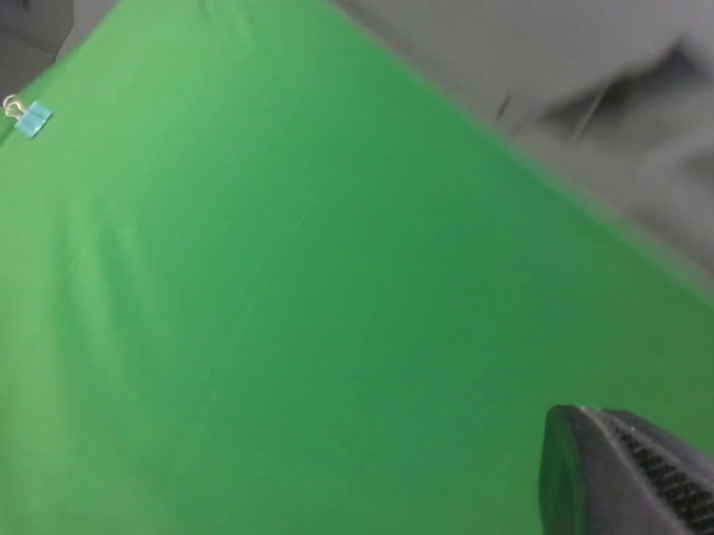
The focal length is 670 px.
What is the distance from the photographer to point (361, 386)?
0.692 meters

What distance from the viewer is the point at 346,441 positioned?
2.243 feet

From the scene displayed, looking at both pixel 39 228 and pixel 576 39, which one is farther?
pixel 576 39

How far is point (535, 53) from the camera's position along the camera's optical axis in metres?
2.859

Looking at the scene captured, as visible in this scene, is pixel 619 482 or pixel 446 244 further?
pixel 446 244

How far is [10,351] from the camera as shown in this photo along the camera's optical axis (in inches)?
23.63

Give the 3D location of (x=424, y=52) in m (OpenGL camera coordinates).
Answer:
(0.294, 0.943, -2.966)

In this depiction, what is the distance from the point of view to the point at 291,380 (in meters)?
0.672

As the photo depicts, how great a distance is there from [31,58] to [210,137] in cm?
253.2

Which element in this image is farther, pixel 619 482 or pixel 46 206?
pixel 46 206

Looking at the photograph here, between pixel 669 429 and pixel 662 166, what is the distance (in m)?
2.592

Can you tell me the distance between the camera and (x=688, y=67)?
269.9 centimetres

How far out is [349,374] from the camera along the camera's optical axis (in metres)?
0.690

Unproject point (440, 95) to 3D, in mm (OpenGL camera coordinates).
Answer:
(93, 191, -752)

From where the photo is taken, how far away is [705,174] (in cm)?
313.0

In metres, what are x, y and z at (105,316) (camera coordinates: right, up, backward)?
(-0.236, -0.046, -0.626)

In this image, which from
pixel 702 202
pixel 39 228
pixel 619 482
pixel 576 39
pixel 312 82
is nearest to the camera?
pixel 619 482

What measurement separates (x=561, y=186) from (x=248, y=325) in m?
0.398

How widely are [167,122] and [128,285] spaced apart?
0.545 feet

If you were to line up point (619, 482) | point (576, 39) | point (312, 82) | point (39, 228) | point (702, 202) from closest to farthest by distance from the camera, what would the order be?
1. point (619, 482)
2. point (39, 228)
3. point (312, 82)
4. point (576, 39)
5. point (702, 202)

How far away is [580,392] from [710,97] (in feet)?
8.107

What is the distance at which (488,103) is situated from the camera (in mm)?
2963

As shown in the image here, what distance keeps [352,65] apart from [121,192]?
0.280 meters
